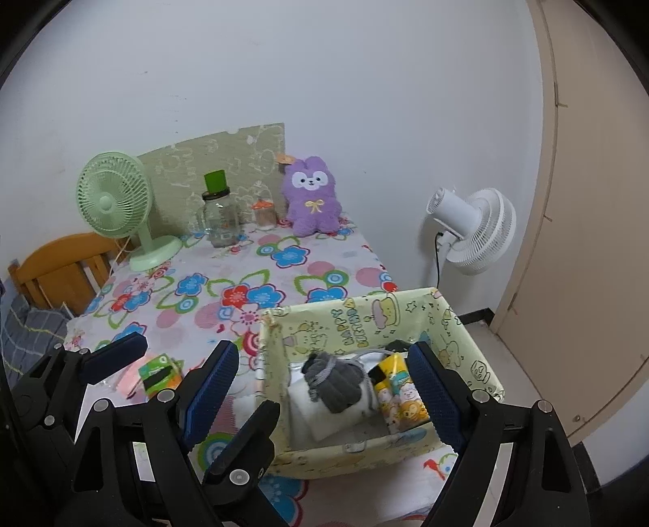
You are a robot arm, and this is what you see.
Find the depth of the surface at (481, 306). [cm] approx. 118 cm
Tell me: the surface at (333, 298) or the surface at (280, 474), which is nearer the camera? the surface at (280, 474)
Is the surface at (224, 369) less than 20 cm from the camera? yes
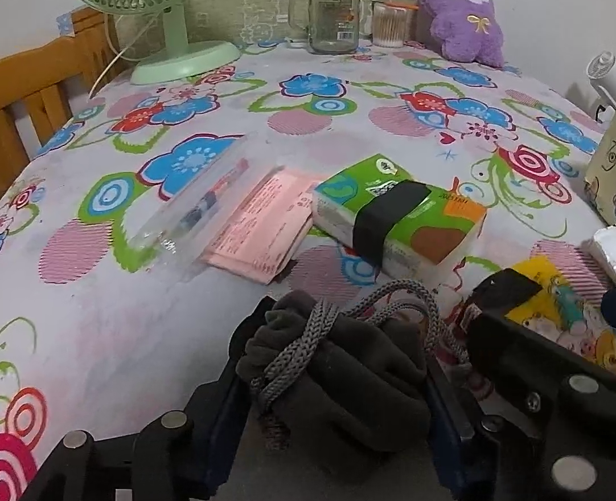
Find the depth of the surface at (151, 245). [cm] approx. 16 cm
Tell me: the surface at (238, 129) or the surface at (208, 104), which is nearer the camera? the surface at (238, 129)
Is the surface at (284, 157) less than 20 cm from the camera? no
